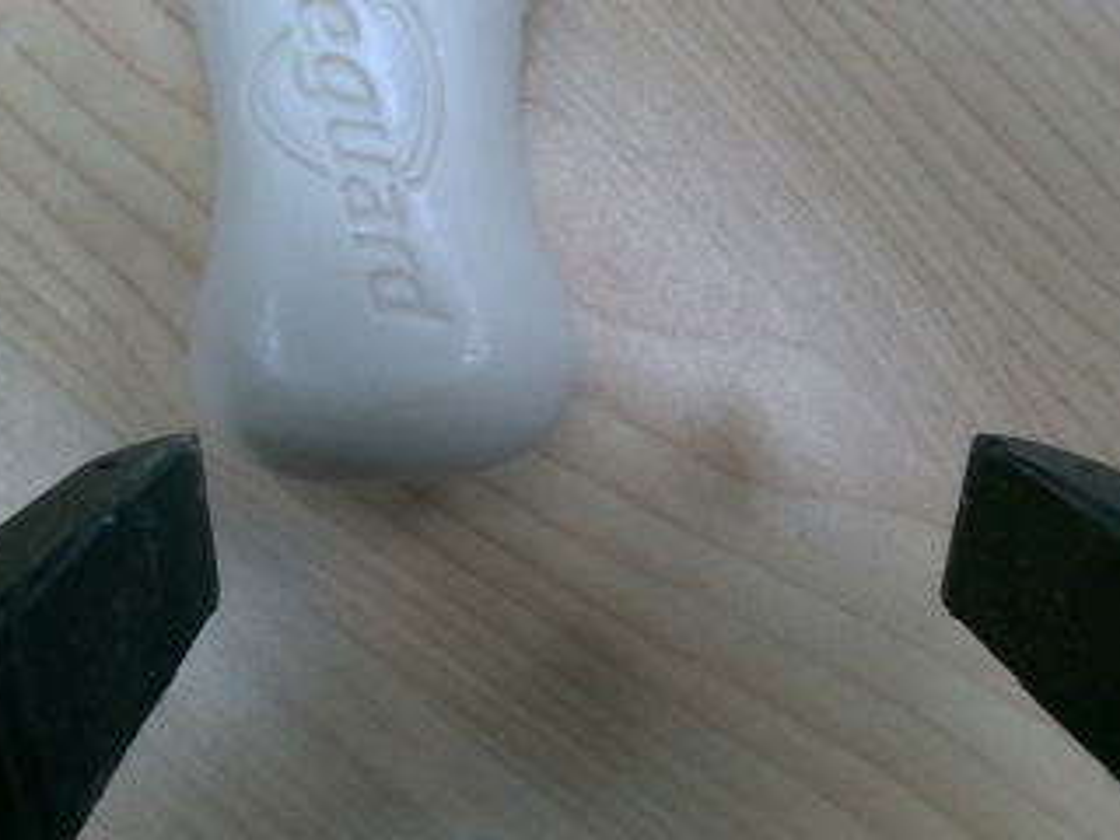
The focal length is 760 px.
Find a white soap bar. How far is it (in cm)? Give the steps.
Location: (379, 246)
Opposite edges: (211, 239), (544, 239)
Size in the image = 544 − 211 = 333 px
Actual size ≈ 4.2 cm
Distance from the camera = focal length × actual size ÷ size in the image = 760 × 4.2 ÷ 333 = 9.6 cm
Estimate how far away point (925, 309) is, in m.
0.12
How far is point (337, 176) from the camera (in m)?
0.09
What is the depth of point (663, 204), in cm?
12.0
